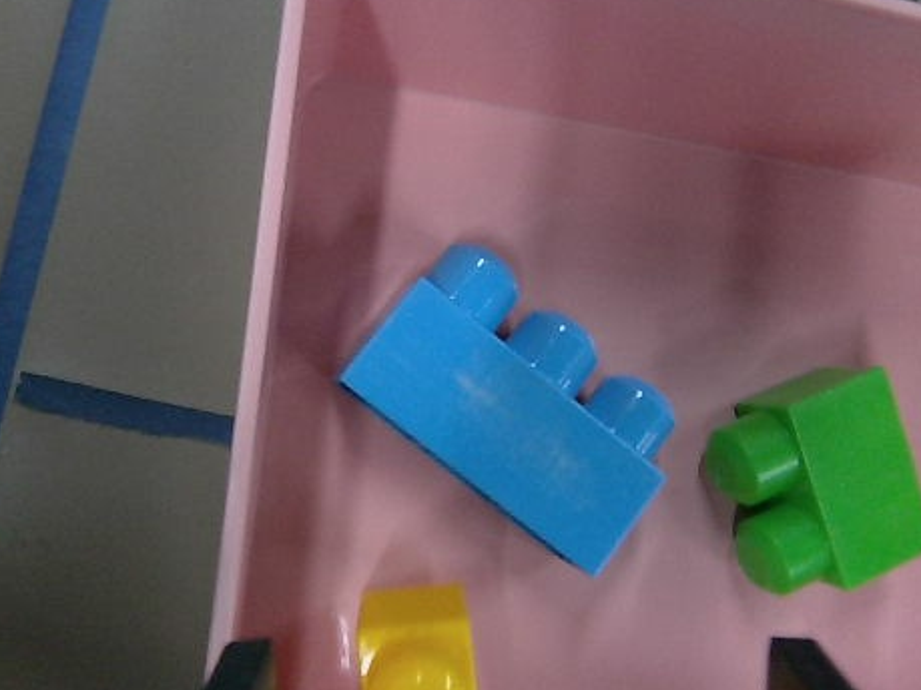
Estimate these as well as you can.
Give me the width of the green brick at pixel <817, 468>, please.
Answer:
That'd be about 56 millimeters.
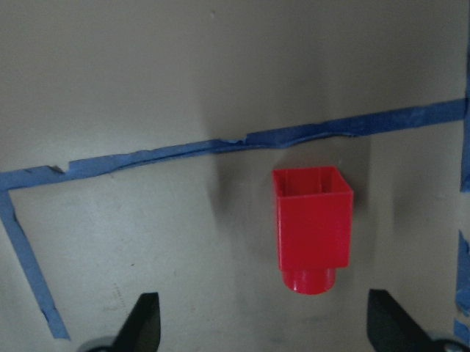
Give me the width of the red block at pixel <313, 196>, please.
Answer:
That'd be about 31 millimeters.
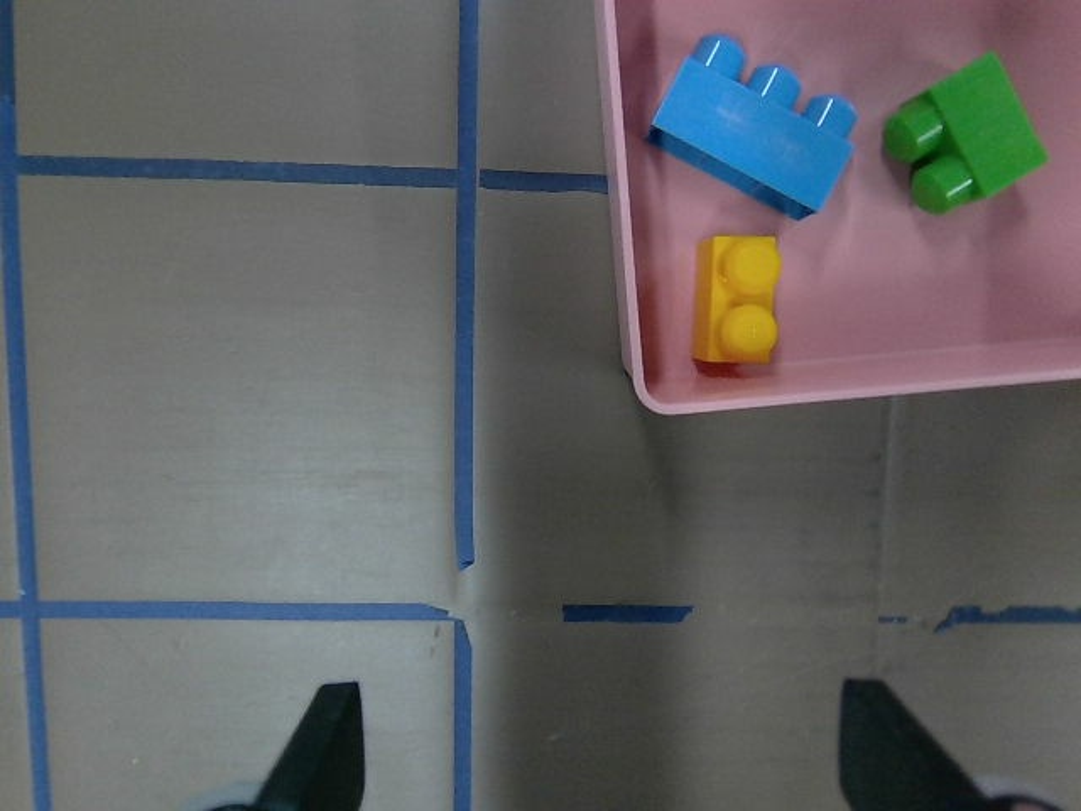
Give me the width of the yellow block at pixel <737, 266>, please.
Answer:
That'd be about 39 millimeters.
